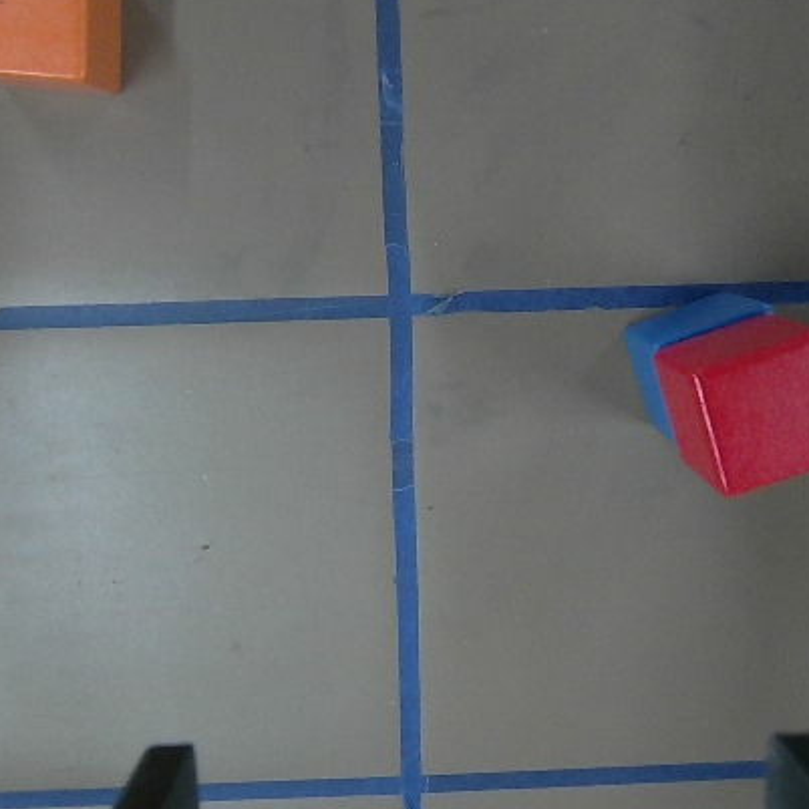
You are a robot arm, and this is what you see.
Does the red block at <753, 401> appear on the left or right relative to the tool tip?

Right.

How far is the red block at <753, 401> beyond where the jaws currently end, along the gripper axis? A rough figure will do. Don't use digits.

Eighteen centimetres.

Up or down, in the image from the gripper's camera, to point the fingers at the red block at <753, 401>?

Up.

